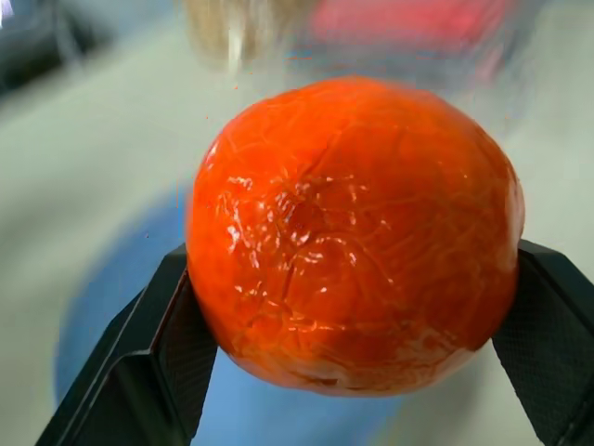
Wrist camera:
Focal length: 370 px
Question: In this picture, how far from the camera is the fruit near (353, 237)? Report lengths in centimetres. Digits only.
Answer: 5.8

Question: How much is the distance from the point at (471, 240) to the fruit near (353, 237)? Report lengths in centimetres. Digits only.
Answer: 2.0

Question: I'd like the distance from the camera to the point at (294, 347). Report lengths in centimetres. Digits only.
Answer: 6.0

